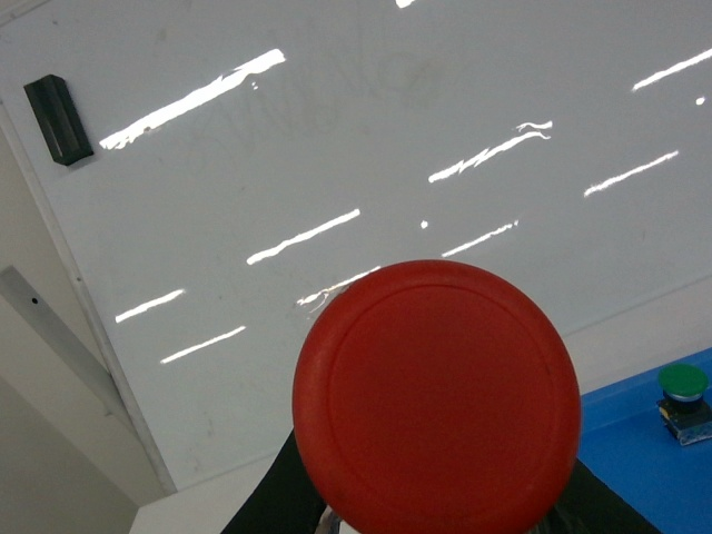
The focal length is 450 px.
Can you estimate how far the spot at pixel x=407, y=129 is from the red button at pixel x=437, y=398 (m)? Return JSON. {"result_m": 0.613}
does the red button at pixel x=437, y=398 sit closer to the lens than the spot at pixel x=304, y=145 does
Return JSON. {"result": true}
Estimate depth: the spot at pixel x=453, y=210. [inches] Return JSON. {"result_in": 24.6}
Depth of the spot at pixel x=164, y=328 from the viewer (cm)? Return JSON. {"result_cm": 67.9}
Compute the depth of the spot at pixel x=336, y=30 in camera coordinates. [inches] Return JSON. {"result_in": 24.9}
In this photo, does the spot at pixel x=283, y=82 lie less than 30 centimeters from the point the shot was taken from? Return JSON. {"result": false}
